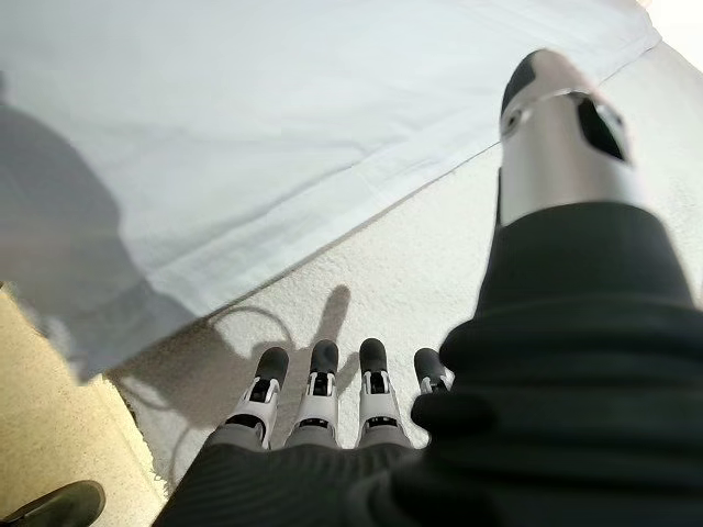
**Question:** Looking at this photo, what's the depth of the point at (52,484)? Give it in inches. Just the number.
**Answer:** 17.3

**Question:** Which one is closer up, the point at (497,89) or the point at (185,266)?
**Answer:** point at (185,266)

**Question:** What is the distance between the camera and the point at (84,507)? Give it in inches. Just the number.
**Answer:** 17.0

**Question:** Could you work out the distance between the point at (84,507) and the point at (497,89)? Give it in inches. Just the number.
**Answer:** 28.3

**Question:** How far is the point at (185,266) from the point at (52,484)? Give it in inches. Just the number.
**Answer:** 17.0

